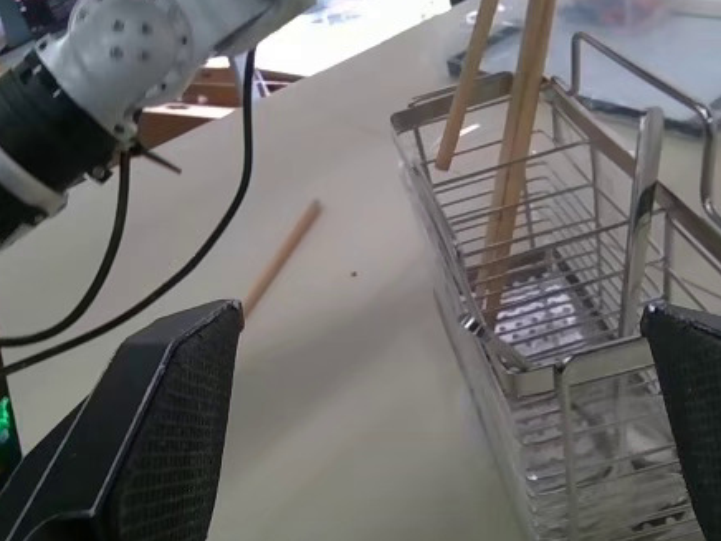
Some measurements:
> So how far away from us is the spot at column 328, row 379 in this picture (m)? Leave out the unit.
0.402
> Could you check which is nearer to the camera, the spot at column 688, row 214 or the spot at column 265, row 258?
spot at column 688, row 214
> need distance the spot at column 265, row 258 to the spot at column 328, row 379
(in m) Leave out the unit.
0.158
> Quick one: depth of the spot at column 32, row 100 (m)? Leave out the unit.
0.284
